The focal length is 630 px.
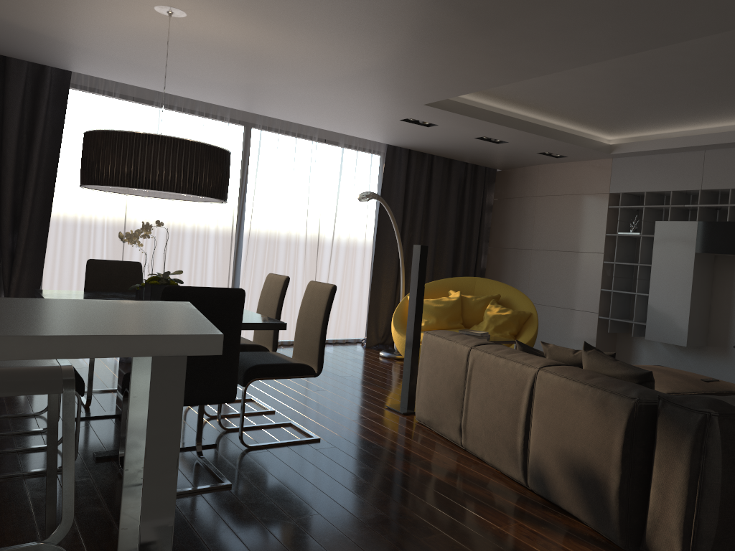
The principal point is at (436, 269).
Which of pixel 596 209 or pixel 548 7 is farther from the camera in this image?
pixel 596 209

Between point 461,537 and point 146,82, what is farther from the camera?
point 146,82

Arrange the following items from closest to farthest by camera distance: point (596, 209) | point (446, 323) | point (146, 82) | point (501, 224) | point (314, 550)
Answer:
point (314, 550) → point (146, 82) → point (446, 323) → point (596, 209) → point (501, 224)

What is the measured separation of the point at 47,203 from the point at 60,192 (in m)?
0.22

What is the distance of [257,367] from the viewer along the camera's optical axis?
142 inches

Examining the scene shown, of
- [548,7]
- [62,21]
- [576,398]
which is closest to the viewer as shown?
[576,398]

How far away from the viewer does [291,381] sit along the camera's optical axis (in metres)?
5.52

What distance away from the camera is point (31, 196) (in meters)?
5.44

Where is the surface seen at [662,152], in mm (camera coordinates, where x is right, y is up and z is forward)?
(2390, 1239, 6698)

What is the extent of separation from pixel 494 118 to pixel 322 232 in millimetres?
2742

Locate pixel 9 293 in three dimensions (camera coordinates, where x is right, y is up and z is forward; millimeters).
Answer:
(-3656, -210, 5403)

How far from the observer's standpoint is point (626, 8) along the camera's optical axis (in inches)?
123

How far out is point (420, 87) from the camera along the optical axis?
4946mm

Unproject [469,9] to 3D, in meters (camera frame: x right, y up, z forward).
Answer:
(0.17, 1.37, 3.32)

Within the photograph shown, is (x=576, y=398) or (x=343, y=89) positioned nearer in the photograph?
(x=576, y=398)

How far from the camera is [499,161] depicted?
8.18 m

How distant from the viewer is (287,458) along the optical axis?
3523 mm

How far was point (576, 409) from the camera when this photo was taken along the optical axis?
2971 mm

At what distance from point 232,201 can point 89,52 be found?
7.71 ft

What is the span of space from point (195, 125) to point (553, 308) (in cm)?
461

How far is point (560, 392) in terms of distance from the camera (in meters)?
3.09

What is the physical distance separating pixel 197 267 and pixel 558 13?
4848 millimetres

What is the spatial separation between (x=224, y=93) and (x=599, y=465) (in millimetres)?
4635
